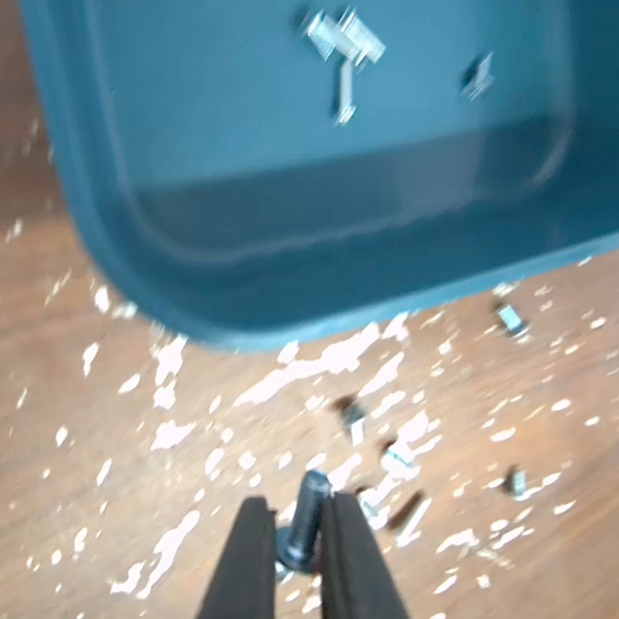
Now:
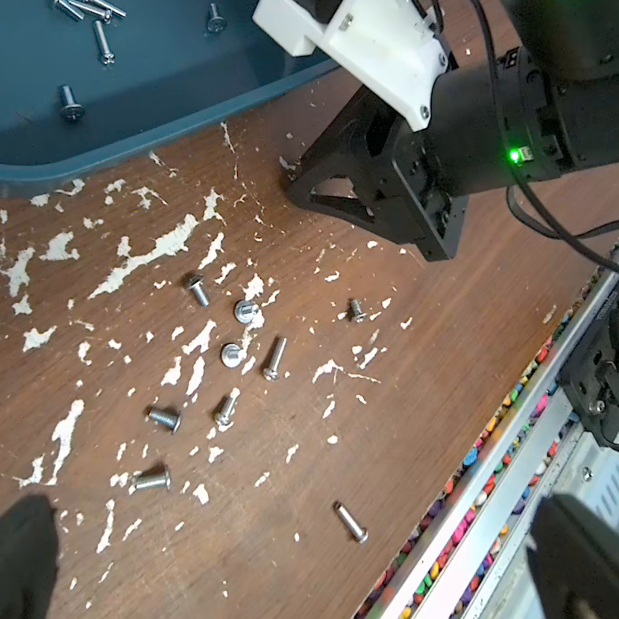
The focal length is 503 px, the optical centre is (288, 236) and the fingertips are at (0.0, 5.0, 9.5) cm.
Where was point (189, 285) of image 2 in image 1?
[344, 411]
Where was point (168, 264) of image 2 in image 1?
[329, 382]
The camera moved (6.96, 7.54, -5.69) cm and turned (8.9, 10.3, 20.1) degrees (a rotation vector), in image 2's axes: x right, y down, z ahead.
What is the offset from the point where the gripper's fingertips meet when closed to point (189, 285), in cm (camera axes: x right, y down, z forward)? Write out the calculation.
Same point in image 1: (344, 411)
Lens distortion: small
Corrected for the turn = (344, 411) rotated by (-8.9, -10.3, -20.1) degrees = (329, 483)
Shift in y = 483 − 285 = 198 px
Pixels from centre = 483 − 236 = 247 px
Depth = (focal length × move down − pixels from centre × move ahead) ÷ shift = (503 × 7.54 − 247 × (-5.69)) ÷ 198 = (3792.62 − (-1405.43)) ÷ 198 = 5198.05 ÷ 198 = 26.3 cm
Right of the camera ≈ -5.2 cm
Down from the camera ≈ 2.4 cm
Offset = (right, down, depth) − fingertips = (-5.2, 2.4, 26.3) − (0.0, 5.0, 9.5) = (-5.2, -2.6, 16.8) cm
Between the fingers? no
